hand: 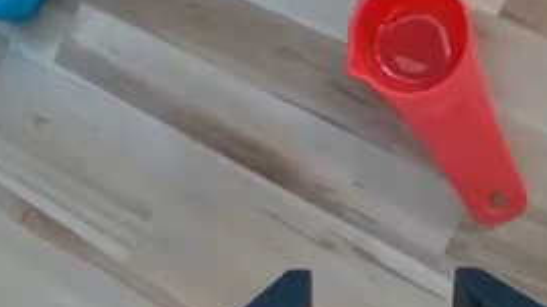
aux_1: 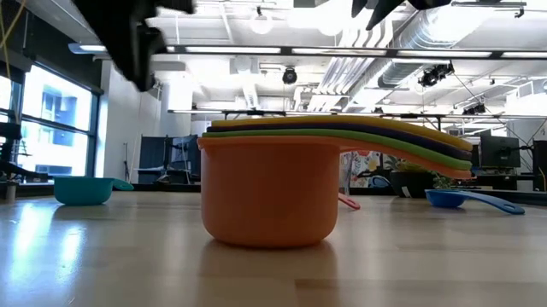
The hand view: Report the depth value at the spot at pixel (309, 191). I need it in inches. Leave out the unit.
14.4
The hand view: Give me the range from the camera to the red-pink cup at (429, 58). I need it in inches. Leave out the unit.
13.4
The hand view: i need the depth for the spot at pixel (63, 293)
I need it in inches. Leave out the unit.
16.6
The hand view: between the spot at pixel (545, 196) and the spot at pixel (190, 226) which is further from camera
spot at pixel (190, 226)
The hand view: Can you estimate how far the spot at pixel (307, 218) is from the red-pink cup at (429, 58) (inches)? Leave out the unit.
4.3
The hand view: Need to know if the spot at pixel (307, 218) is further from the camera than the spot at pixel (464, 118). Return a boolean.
True
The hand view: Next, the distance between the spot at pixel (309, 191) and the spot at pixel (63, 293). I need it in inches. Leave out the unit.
6.9
